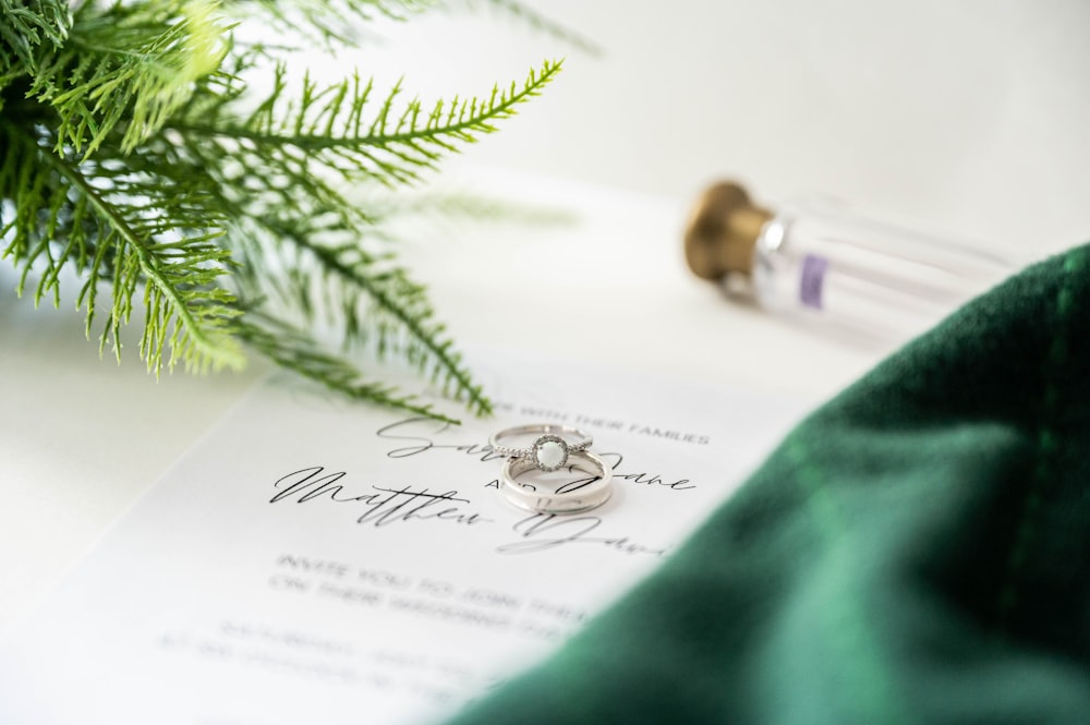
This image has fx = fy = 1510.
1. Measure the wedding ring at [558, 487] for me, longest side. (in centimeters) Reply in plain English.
Roughly 2.1 centimeters at its longest.
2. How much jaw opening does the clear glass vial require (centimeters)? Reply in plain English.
2.8 centimeters
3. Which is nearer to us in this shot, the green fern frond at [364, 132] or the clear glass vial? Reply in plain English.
The green fern frond is the nearer one.
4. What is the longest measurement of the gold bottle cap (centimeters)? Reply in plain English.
2.6 centimeters.
